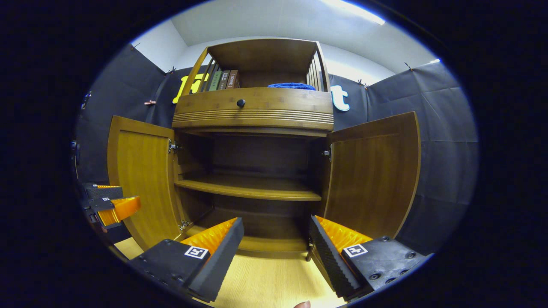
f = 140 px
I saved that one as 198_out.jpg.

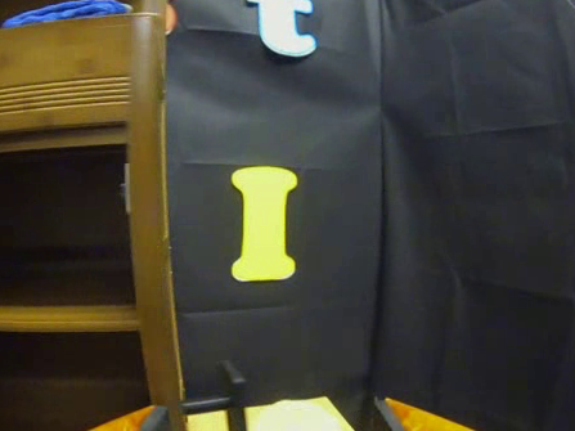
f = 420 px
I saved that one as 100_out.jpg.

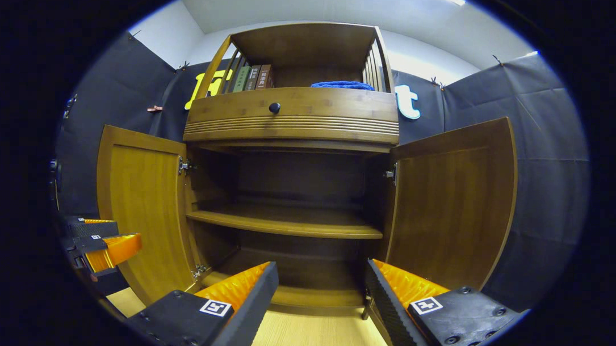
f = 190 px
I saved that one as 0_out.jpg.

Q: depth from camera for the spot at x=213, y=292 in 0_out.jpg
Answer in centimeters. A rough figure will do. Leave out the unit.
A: 8
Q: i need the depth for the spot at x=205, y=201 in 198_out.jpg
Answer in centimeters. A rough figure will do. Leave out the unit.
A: 67
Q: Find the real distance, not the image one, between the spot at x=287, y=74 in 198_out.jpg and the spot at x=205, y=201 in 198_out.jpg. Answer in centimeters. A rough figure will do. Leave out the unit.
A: 104
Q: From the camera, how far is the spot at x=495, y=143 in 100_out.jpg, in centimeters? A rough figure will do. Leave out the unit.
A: 85
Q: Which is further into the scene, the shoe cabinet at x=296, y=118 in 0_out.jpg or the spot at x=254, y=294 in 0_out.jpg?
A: shoe cabinet at x=296, y=118 in 0_out.jpg
